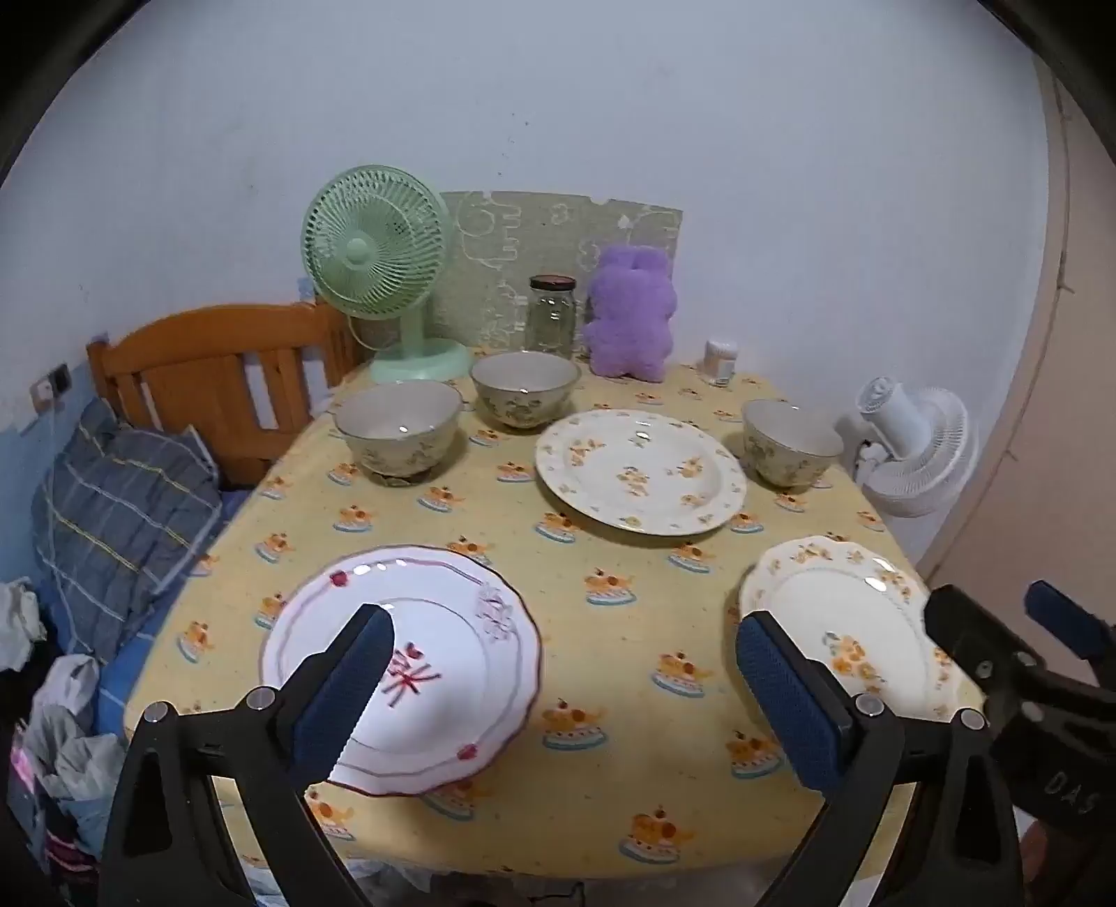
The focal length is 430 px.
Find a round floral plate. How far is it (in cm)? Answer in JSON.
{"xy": [637, 470], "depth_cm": 44.4}
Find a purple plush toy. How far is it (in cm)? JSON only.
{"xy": [633, 294], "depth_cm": 59.2}
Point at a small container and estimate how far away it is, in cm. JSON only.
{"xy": [552, 316], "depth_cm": 60.5}
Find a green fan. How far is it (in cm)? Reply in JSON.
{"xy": [374, 231], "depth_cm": 40.7}
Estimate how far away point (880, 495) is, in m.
0.664
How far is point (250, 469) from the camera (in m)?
0.847
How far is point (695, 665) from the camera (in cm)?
26.8
